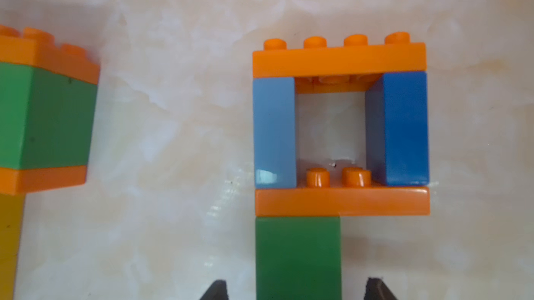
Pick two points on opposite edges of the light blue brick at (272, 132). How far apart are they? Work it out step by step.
Actual size ≈ 1.6 cm
Edges: (253, 133), (295, 132)
Size in pixels = √((295 - 253)² + (133 - 132)²) = 42 px
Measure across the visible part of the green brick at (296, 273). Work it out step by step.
Actual size ≈ 3.1 cm
Edges: (256, 274), (340, 273)
Size in pixels = √((340 - 256)² + (274 - 273)²) = 84 px
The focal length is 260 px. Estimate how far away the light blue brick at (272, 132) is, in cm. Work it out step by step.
Distance from the camera = focal length × actual size / size in pixels = 260 × 1.6 / 42 = 9.9 cm
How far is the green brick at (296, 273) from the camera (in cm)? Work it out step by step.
Distance from the camera = focal length × actual size / size in pixels = 260 × 3.1 / 84 = 9.6 cm
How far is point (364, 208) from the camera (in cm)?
9.4
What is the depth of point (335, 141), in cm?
12.6
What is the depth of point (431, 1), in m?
0.124
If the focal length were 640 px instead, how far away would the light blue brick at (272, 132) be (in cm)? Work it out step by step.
Distance from the camera = focal length × actual size / size in pixels = 640 × 1.6 / 42 = 24.4 cm
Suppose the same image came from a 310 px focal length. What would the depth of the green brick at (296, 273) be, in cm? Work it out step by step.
Distance from the camera = focal length × actual size / size in pixels = 310 × 3.1 / 84 = 11.4 cm
